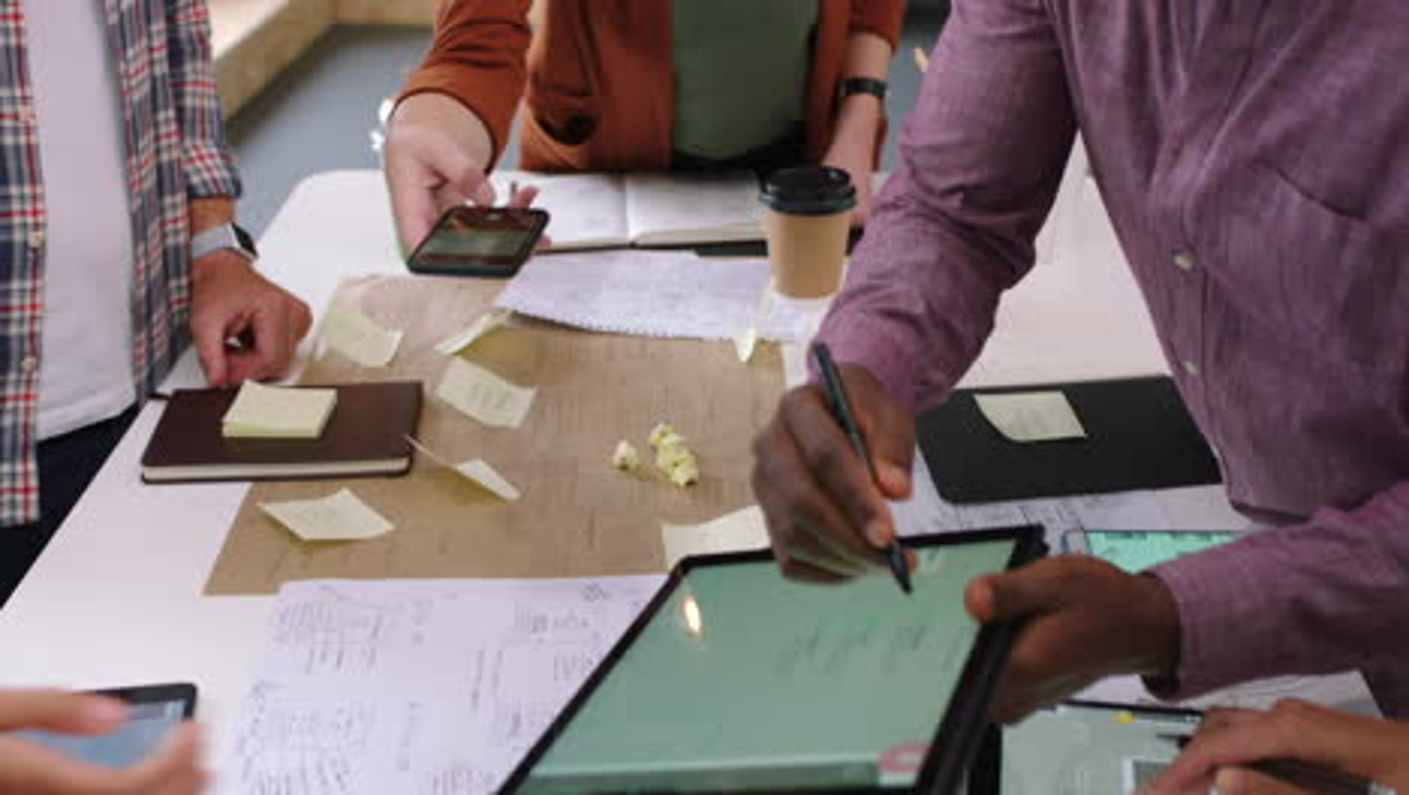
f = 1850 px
Can you tell how far the takeaway coffee cup near (808, 230) is from the camera? -> 55.6 inches
How much distance separates the camera from the yellow sticky note near (329, 519)? -> 46.5 inches
Find the distance between the takeaway coffee cup near (808, 230) and the smartphone near (133, 733). -> 25.1 inches
Need depth of the smartphone near (133, 733) from the camera. -> 39.9 inches
the pen in hand near (856, 447) further from lens than pixel (606, 70) -> No
How far does pixel (173, 561) lie from the point of view of this shot? -> 45.4 inches
Between pixel (332, 657) and pixel (489, 13), which is at greater depth? -> Pixel (489, 13)
